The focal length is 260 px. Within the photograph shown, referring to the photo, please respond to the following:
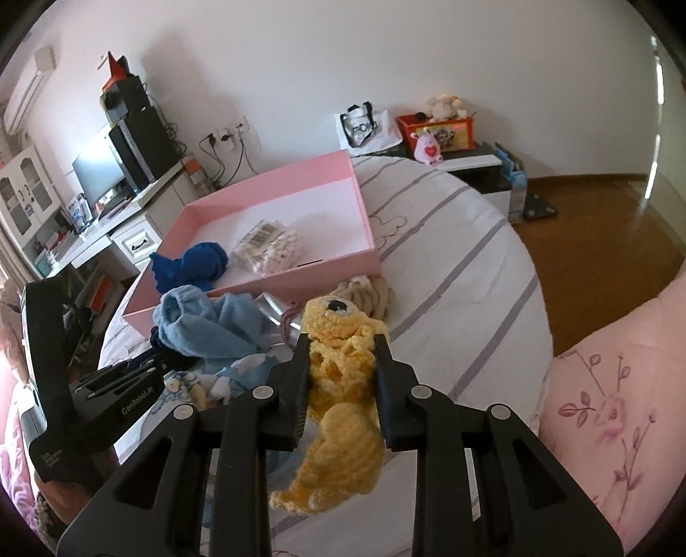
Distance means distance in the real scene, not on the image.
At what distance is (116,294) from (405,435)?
2823 millimetres

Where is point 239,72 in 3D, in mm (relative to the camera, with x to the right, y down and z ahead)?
(-505, -1021, 954)

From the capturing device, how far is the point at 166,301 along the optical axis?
0.617ft

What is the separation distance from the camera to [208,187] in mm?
1309

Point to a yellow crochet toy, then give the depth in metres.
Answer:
(339,368), 0.097 metres

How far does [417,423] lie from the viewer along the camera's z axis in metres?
0.067

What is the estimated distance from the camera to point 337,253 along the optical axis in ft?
0.881

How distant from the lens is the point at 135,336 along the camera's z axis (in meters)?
0.261

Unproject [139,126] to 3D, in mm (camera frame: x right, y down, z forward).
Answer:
(-973, -726, 842)

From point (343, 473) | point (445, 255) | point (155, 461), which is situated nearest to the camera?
point (155, 461)

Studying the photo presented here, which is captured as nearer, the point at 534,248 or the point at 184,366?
the point at 184,366

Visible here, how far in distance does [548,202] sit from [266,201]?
176.5cm

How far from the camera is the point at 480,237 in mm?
231

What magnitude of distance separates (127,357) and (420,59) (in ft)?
5.052

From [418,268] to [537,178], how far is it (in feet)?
6.138

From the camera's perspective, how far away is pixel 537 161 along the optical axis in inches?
51.32

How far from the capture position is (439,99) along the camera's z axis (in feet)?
3.348

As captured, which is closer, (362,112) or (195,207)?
(195,207)
